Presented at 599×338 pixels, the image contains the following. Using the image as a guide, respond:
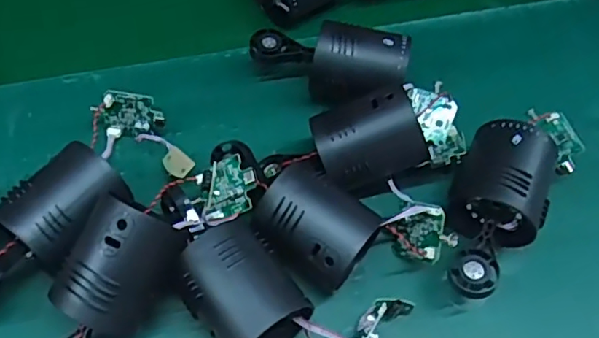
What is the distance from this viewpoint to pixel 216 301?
1.030 feet

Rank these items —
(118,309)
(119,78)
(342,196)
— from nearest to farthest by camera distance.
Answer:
(118,309)
(342,196)
(119,78)

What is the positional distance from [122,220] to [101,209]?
19 mm

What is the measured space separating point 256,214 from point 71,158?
0.386ft

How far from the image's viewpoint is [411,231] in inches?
14.94

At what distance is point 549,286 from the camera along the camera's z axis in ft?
1.29

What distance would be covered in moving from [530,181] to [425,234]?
71mm

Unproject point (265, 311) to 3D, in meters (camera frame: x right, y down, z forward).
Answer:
(-0.018, 0.076, 0.313)

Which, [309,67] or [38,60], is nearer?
[309,67]

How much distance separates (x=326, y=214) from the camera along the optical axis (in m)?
0.34

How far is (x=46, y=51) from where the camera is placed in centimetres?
58.0

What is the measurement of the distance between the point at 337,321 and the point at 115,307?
13.6cm

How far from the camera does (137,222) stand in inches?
12.17

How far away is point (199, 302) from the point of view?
319 millimetres

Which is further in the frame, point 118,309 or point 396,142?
point 396,142

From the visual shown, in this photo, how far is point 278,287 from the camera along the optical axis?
32.3cm

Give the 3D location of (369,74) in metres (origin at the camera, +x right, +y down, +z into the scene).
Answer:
(0.049, -0.066, 0.406)

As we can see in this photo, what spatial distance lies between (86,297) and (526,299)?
0.27 m

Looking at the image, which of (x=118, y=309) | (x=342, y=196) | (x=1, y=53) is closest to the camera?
(x=118, y=309)

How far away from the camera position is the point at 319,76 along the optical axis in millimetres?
418

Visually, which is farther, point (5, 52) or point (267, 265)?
point (5, 52)

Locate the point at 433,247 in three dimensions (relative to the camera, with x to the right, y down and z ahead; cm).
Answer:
(8.4, 4.9, 36.9)

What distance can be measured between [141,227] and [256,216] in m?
0.07
